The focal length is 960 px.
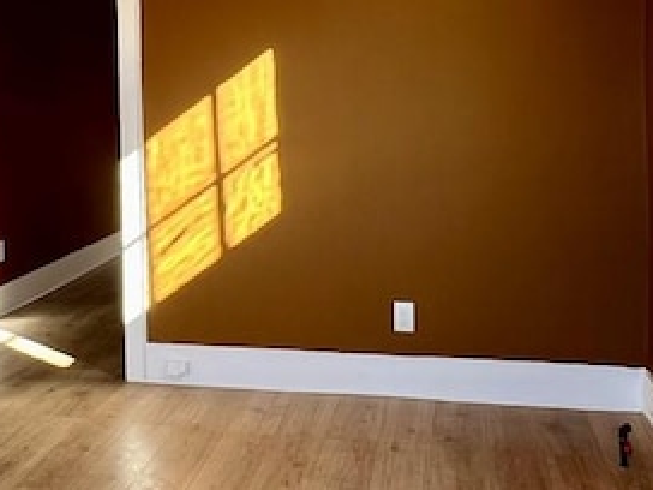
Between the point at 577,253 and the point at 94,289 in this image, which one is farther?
the point at 94,289

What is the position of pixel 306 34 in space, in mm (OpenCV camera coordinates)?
(-81, -841, 3794)

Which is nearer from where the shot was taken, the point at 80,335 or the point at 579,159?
the point at 579,159

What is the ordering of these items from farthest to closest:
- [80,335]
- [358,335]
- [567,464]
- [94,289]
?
[94,289]
[80,335]
[358,335]
[567,464]

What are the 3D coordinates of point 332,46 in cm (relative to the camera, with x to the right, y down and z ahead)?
(2, -79, 379)

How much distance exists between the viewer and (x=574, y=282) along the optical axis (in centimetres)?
384

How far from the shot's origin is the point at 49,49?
18.1 ft

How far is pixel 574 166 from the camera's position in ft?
12.3

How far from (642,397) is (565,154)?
3.09 ft

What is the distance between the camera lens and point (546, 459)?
340 cm

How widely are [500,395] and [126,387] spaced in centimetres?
150

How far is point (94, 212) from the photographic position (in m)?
6.33

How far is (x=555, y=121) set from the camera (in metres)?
3.74

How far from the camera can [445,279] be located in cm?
390

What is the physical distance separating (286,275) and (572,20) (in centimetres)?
148

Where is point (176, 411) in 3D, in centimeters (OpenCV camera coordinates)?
(-59, 64, 378)

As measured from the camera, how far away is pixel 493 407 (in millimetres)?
3901

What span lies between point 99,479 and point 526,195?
1884 mm

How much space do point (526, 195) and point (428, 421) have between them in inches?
36.4

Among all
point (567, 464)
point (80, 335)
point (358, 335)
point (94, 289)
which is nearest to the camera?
point (567, 464)

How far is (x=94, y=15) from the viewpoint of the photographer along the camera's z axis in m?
6.11

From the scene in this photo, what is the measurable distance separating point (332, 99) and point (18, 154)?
7.35ft

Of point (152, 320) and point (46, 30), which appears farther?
point (46, 30)
